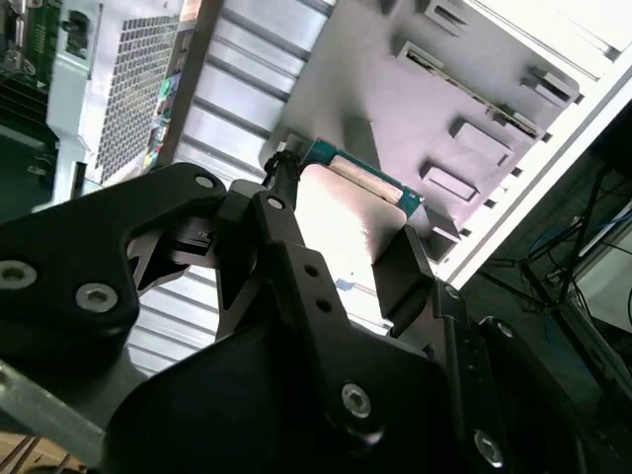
[request] In terms of distance to the camera, which is greater: pixel (614,186) or pixel (146,240)? Reply in plain English.
[reply] Pixel (614,186), it's more distant.
[request] Compare the depth of pixel (600,139) and pixel (38,172); which is closer to the camera? Reply in plain English.
[reply] The nearer one is pixel (38,172).
[request] Please report the distance between the lens and pixel (206,355). I need it in cm. Reply in plain English.
[reply] It's roughly 6.9 cm from the lens.
[request] camera to pixel (148,361) distance pls
I need it in cm. Reply in plain English.
[reply] Somewhere near 54.6 cm.
[request] What distance separates pixel (477,115) from the camera (cm)? Reply in plain English.
[reply] Maybe 34.9 cm.
[request] what's the real distance pixel (477,115) to pixel (146,240)
I need it in cm. Reply in plain English.
[reply] Just about 33.8 cm.
[request] how far is pixel (38,172) from pixel (148,361) in real life
I need it in cm. Reply in plain English.
[reply] They're about 31.6 cm apart.
